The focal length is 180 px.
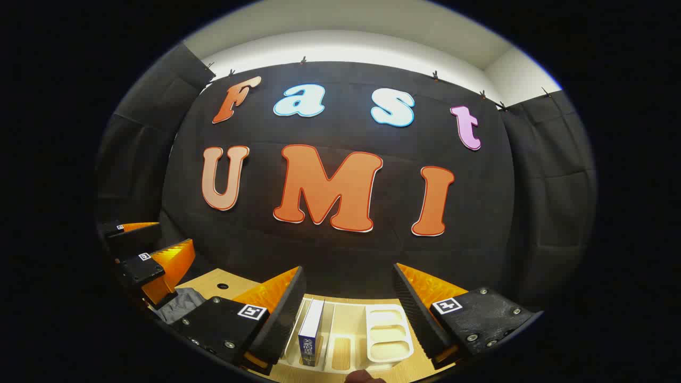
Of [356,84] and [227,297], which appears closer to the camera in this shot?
[227,297]

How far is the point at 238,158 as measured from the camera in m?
0.566

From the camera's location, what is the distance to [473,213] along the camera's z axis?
0.558 metres

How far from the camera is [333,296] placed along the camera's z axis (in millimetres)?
616

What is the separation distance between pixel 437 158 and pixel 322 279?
0.682 m

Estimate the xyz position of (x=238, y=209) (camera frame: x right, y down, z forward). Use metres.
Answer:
(-0.400, 0.057, 0.577)

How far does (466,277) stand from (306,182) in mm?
866

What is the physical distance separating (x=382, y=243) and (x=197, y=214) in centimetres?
81.7

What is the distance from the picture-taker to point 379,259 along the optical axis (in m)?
0.574

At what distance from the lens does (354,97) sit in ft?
1.888

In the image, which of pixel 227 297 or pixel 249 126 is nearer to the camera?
pixel 227 297

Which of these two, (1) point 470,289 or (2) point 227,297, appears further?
(1) point 470,289

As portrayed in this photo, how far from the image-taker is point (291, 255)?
0.588 meters

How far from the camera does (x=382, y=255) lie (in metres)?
0.571

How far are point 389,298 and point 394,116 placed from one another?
2.812ft

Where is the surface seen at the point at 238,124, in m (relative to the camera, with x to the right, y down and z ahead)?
(-0.444, -0.348, 0.577)

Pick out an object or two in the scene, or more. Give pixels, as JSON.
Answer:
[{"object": "white bookshelf", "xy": [388, 332]}]

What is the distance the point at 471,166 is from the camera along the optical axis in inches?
22.07
